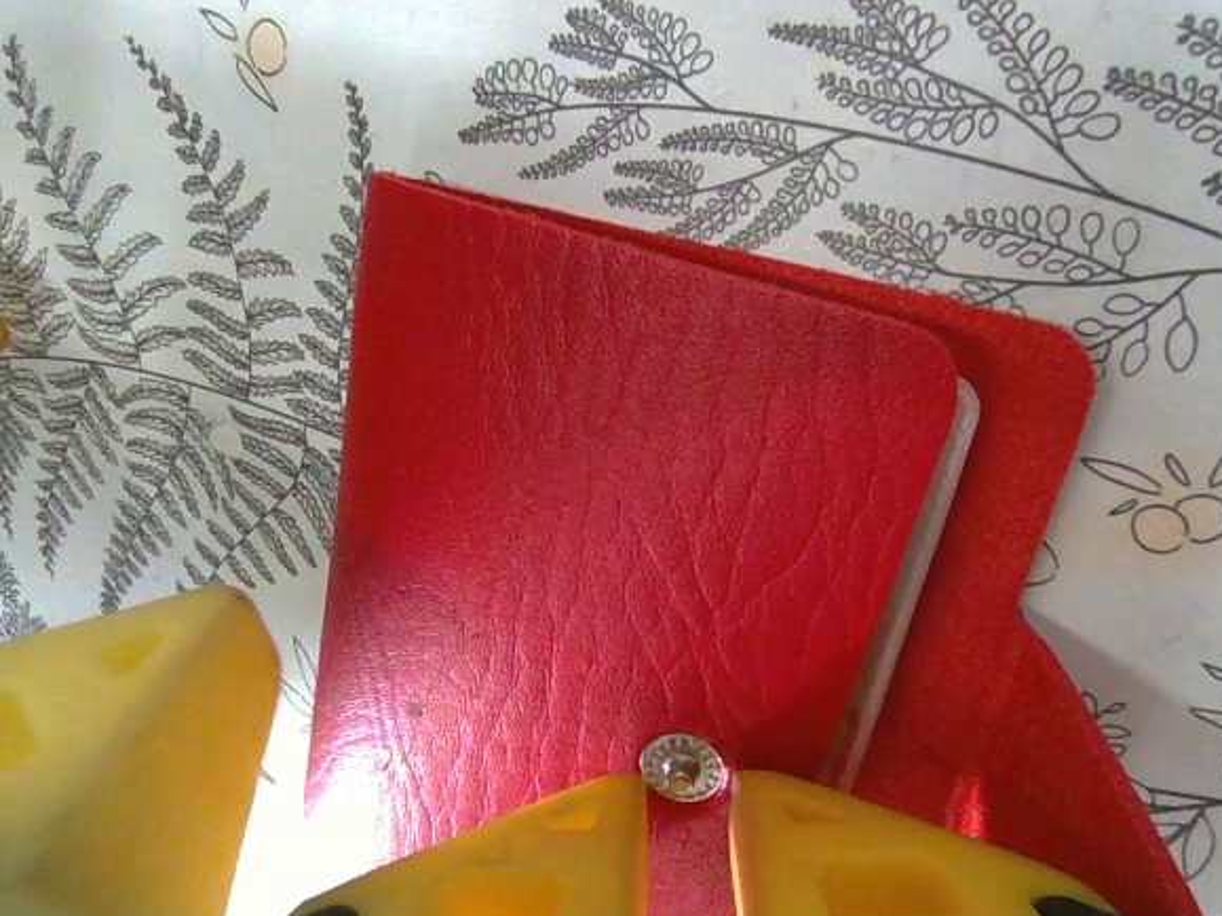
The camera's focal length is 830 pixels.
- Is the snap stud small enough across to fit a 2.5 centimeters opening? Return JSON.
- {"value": true}
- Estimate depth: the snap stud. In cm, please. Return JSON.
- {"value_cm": 9.6}
